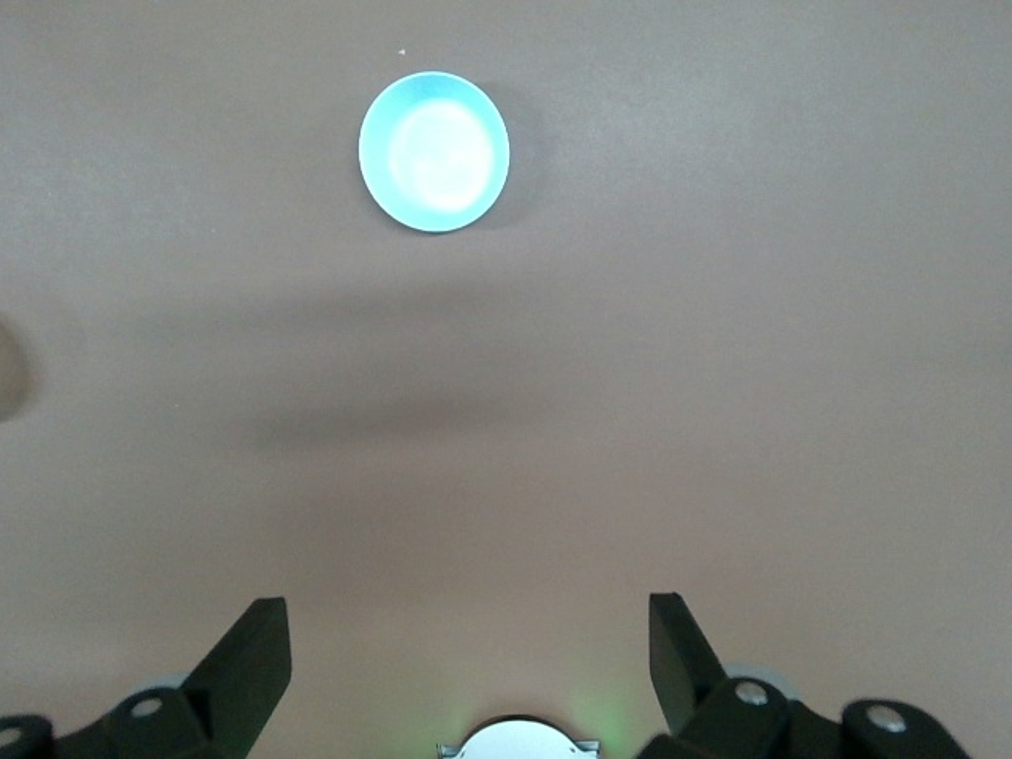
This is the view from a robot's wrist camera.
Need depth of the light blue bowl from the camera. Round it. 0.52 m
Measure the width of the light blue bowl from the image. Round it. 0.12 m
